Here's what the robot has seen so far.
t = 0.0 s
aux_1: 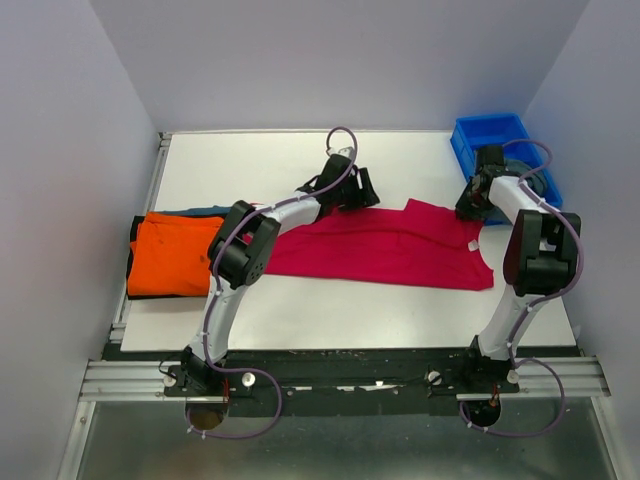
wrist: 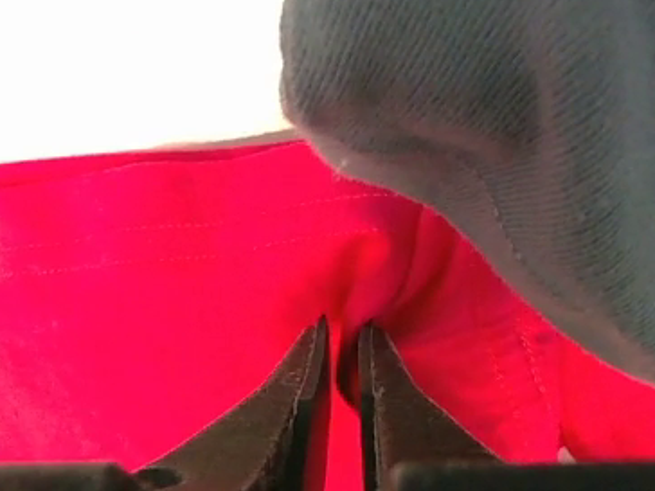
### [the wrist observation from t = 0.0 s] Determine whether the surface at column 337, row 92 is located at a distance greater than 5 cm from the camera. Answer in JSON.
{"estimate": true}

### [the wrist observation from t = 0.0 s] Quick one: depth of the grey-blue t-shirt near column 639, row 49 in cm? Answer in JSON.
{"estimate_cm": 5.6}

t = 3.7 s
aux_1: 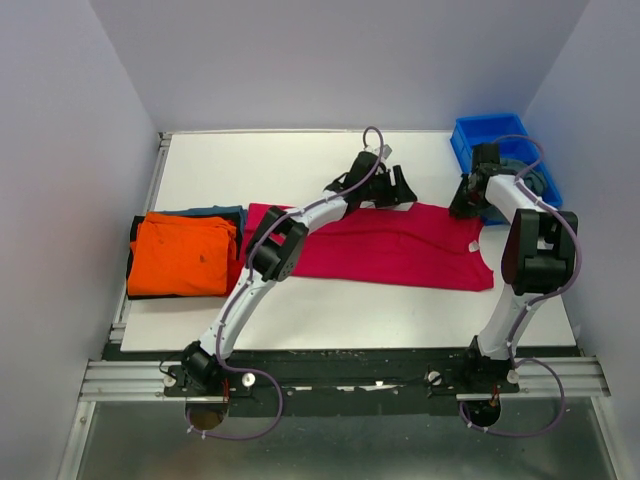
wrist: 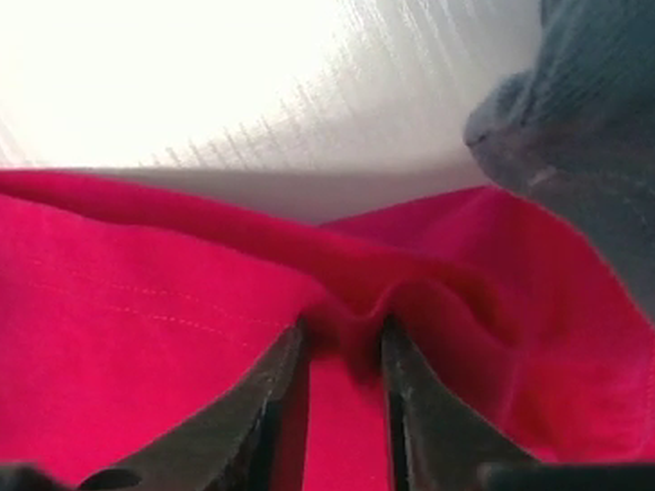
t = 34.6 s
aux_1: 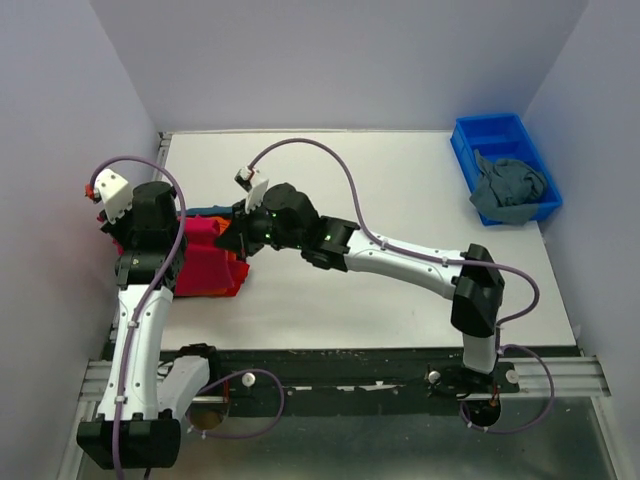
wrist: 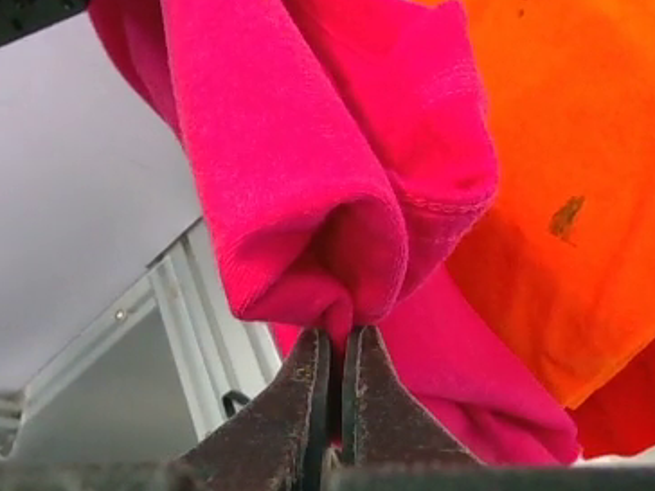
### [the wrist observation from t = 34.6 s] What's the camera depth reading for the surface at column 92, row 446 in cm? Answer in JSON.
{"estimate_cm": 58.3}

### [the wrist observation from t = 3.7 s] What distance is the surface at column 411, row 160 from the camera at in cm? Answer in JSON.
{"estimate_cm": 16.5}

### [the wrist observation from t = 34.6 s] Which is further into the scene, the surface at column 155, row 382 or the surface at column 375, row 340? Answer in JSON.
{"estimate": "surface at column 155, row 382"}

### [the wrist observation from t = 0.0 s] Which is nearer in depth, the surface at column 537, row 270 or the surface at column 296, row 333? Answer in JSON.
{"estimate": "surface at column 537, row 270"}

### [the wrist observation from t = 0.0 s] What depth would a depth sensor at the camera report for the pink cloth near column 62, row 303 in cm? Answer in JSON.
{"estimate_cm": 18.7}

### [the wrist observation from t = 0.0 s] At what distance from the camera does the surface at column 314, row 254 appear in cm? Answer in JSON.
{"estimate_cm": 16.4}

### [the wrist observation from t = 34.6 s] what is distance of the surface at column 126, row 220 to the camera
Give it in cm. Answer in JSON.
{"estimate_cm": 57.1}

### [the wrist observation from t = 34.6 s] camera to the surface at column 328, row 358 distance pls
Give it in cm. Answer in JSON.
{"estimate_cm": 12.4}

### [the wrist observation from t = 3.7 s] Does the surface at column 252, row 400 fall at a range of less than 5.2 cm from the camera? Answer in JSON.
{"estimate": false}

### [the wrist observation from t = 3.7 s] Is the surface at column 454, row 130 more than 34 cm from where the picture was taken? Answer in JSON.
{"estimate": false}

